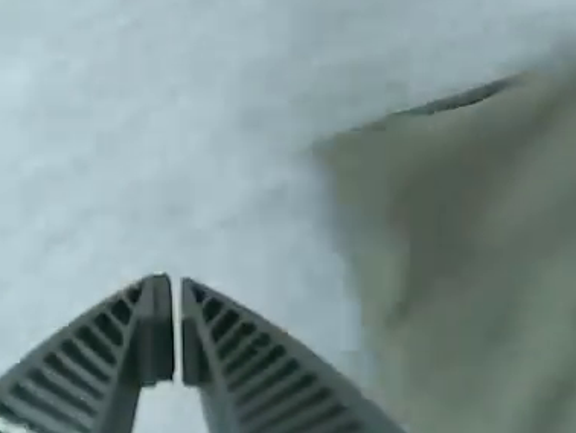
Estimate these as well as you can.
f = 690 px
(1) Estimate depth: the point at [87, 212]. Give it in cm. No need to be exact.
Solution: Roughly 31 centimeters from the viewpoint.
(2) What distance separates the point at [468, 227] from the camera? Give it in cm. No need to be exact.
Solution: Approximately 31 centimeters.
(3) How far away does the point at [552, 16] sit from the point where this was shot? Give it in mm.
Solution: About 319 millimeters from the camera.
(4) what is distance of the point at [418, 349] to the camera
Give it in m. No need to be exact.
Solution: It's roughly 0.30 meters from the lens.
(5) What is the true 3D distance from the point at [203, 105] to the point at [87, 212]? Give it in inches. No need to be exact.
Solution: About 3 inches apart.
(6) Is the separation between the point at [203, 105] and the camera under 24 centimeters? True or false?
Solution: False
